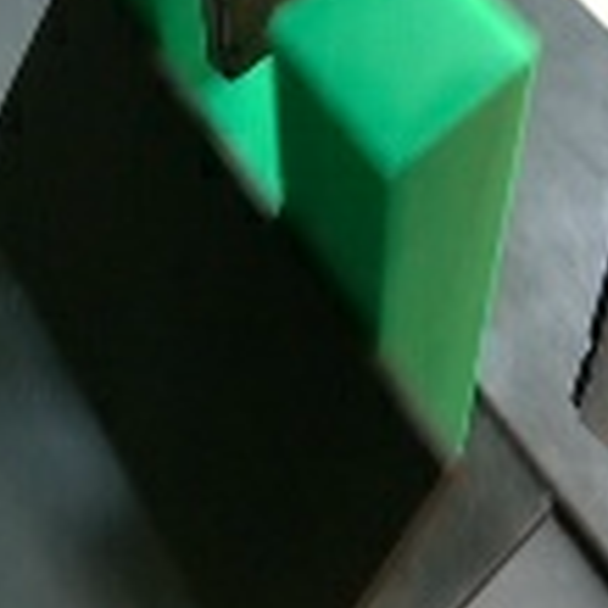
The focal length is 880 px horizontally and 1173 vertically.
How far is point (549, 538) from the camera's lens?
33.5 centimetres

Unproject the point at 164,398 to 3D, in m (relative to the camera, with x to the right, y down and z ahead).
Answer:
(-0.026, 0.014, 0.169)

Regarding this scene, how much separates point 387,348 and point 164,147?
0.06m

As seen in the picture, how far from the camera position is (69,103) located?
189mm

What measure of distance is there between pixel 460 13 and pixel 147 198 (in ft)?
0.23

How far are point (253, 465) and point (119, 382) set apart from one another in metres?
0.04

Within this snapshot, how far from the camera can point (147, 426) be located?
17.0 centimetres

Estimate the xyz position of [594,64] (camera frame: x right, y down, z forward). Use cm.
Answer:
(16.2, -10.0, 48.2)

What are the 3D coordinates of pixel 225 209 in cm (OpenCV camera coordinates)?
(-1.4, -1.3, 16.4)

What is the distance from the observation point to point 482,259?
0.523 ft

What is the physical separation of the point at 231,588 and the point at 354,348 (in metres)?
0.04

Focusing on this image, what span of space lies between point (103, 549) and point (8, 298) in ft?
0.18

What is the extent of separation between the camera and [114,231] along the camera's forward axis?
179 millimetres

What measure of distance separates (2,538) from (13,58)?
0.563 feet

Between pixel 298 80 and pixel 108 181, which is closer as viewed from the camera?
pixel 298 80

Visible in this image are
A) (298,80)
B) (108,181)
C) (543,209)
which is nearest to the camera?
(298,80)

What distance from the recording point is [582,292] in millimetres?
407

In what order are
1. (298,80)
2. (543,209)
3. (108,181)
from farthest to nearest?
(543,209), (108,181), (298,80)

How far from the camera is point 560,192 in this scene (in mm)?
436

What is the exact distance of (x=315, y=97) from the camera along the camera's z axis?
133 millimetres

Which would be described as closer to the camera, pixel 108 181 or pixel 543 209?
pixel 108 181

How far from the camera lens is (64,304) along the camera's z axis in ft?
0.61
